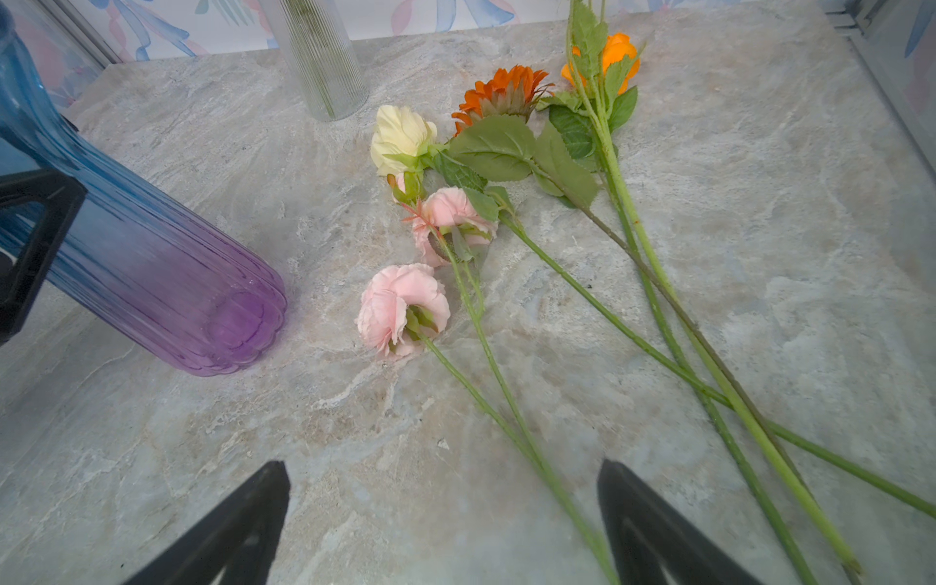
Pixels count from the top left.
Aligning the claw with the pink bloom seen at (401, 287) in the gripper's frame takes 0.029 meters left and 0.021 meters down.
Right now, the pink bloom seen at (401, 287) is 0.166 meters from the gripper tips.
